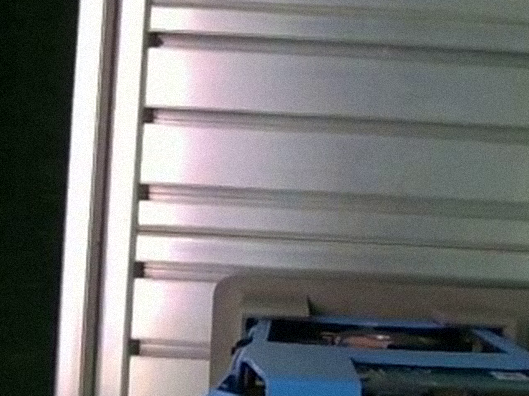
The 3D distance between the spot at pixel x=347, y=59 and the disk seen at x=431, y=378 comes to 19 centimetres.
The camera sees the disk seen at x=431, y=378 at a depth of 19 centimetres.
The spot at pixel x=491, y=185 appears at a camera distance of 33 centimetres.
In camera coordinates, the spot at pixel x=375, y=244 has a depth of 34 centimetres.
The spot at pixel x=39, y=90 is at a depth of 119 centimetres.
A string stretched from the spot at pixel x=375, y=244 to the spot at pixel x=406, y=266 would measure 2 centimetres.
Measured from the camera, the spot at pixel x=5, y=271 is 118 centimetres away.
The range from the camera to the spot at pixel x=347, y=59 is 34 centimetres.
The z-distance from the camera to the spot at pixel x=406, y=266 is 33 centimetres.
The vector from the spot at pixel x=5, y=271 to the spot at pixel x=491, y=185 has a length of 103 centimetres.
